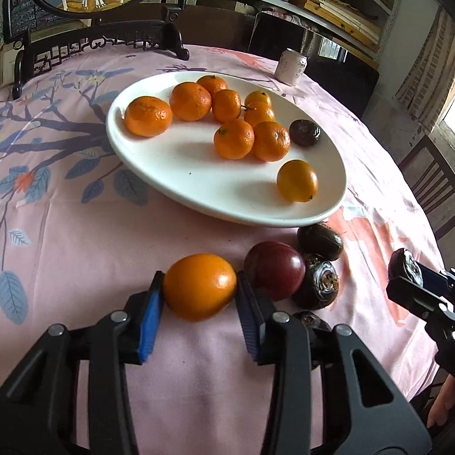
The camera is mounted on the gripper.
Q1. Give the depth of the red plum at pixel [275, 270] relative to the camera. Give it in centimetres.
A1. around 11.7 cm

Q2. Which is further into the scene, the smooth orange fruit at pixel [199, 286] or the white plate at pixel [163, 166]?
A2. the white plate

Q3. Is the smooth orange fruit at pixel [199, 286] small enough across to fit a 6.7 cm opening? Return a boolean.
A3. true

